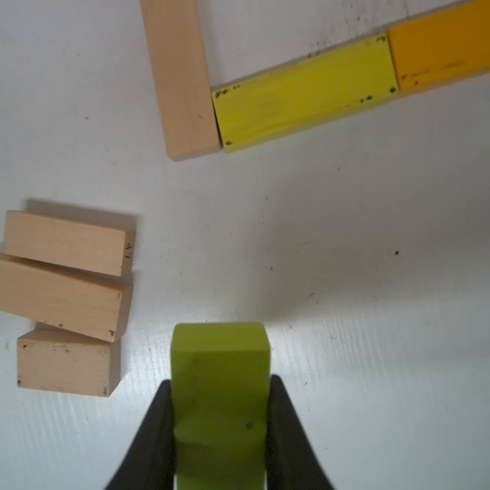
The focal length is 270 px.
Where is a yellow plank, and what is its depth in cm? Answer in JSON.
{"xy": [339, 82], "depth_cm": 14.0}
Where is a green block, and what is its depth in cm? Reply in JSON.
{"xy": [219, 353], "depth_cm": 7.6}
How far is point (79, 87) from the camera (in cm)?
17.3
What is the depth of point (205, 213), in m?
0.170
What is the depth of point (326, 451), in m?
0.169
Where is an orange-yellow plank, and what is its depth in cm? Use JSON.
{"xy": [481, 36], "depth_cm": 13.0}
